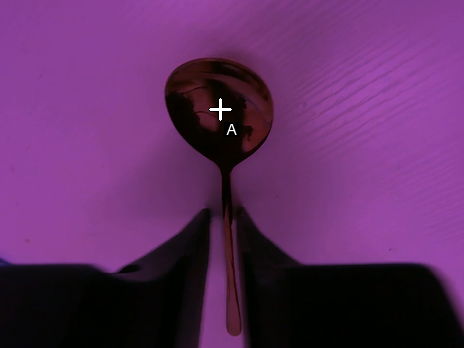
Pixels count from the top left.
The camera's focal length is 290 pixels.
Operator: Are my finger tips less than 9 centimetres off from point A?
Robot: Yes
